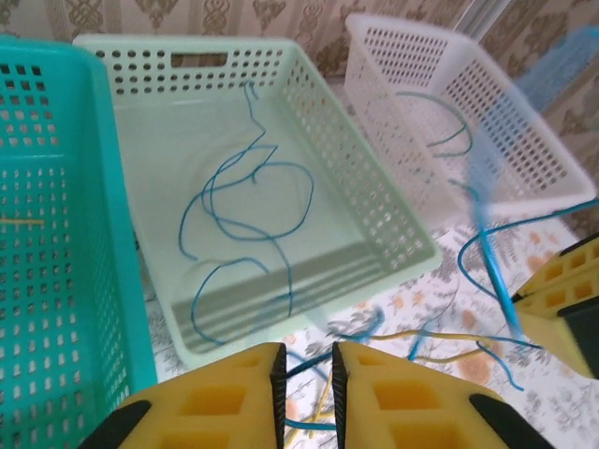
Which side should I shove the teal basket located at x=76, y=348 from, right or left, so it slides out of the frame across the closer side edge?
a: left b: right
b: right
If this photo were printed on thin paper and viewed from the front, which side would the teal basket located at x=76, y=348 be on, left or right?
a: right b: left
b: left
